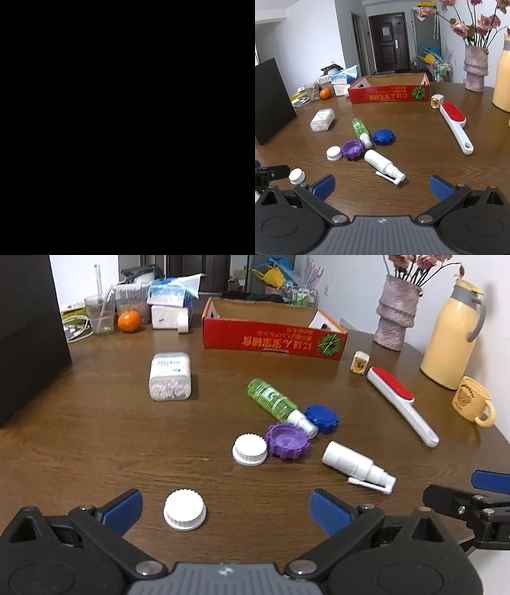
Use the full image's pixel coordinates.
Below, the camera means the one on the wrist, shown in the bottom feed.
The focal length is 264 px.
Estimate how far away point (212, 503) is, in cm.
26.4
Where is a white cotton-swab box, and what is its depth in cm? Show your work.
Position in the image: (171, 375)
Endpoints: (148, 377), (190, 375)
Apparent size = sqrt((190 - 148)**2 + (377 - 375)**2) = 42 px
Actual size ~ 6.4 cm
Distance = focal length * actual size / apparent size = 264 * 6.4 / 42 = 40.2 cm
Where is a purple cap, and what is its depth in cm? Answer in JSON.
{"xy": [287, 441], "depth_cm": 33.4}
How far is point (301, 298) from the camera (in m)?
1.939
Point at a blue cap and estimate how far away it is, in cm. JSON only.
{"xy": [322, 418], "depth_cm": 36.1}
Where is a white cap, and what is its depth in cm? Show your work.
Position in the image: (185, 509)
Endpoints: (163, 509), (206, 509)
Apparent size = 206 - 163 = 43 px
Actual size ~ 4.1 cm
Distance = focal length * actual size / apparent size = 264 * 4.1 / 43 = 25.2 cm
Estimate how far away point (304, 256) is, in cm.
230.5
